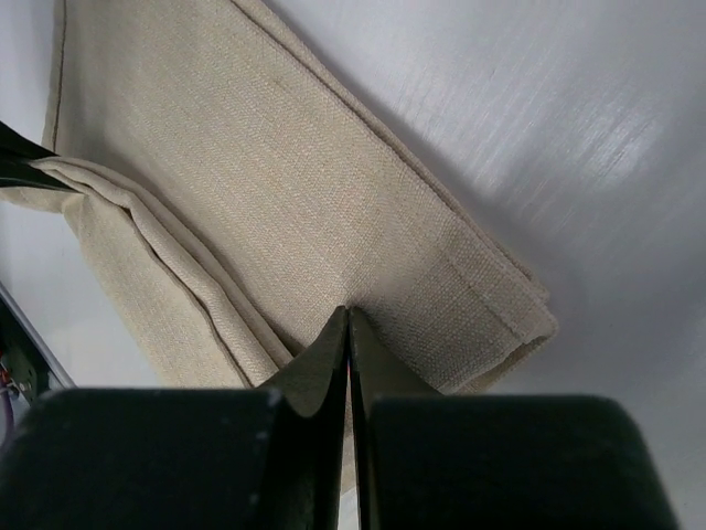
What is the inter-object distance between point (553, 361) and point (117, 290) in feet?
0.683

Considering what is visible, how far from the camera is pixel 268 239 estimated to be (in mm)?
162

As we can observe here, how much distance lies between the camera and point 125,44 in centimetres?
18.9

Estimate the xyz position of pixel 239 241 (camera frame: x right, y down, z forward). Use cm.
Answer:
(-4.6, -0.9, 17.2)

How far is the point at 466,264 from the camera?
11.7cm

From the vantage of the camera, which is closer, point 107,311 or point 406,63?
point 406,63

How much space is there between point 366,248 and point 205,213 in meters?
0.082

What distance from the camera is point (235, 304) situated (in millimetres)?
175

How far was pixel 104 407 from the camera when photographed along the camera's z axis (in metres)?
0.033

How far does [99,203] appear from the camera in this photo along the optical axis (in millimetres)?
217

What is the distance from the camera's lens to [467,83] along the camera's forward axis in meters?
0.110

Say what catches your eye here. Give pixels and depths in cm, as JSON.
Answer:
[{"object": "napkin", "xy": [287, 188], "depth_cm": 15.1}, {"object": "worktop", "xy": [496, 109], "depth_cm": 10.7}]

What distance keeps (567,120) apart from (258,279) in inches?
4.68

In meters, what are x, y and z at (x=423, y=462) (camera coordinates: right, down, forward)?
(0.005, 0.014, 0.030)

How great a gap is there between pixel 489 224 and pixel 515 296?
2.0 centimetres

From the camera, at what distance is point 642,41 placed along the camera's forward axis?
0.287 ft

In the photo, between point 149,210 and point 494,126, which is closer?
point 494,126

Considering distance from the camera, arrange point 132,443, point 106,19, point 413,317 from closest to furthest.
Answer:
point 132,443, point 413,317, point 106,19
